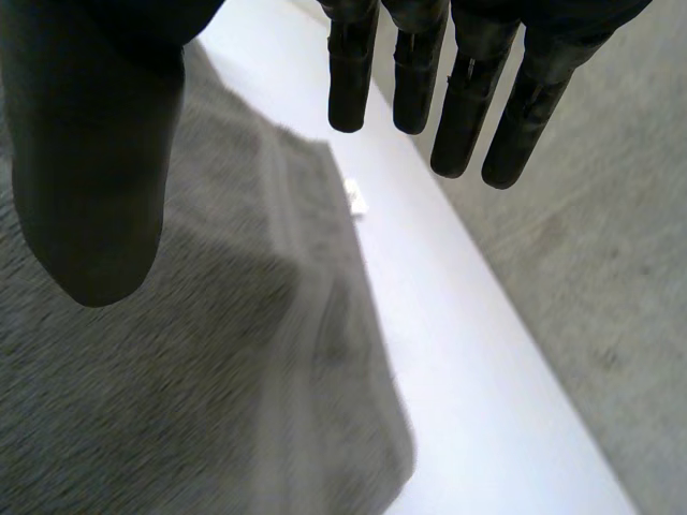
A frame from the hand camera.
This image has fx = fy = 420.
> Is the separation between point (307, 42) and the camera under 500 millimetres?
Nope.
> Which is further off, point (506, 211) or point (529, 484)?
Point (506, 211).
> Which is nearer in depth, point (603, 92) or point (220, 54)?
Point (220, 54).
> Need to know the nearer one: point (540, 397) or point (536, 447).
Point (536, 447).
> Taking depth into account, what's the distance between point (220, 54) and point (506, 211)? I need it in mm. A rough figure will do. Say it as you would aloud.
Four hundred sixty millimetres.
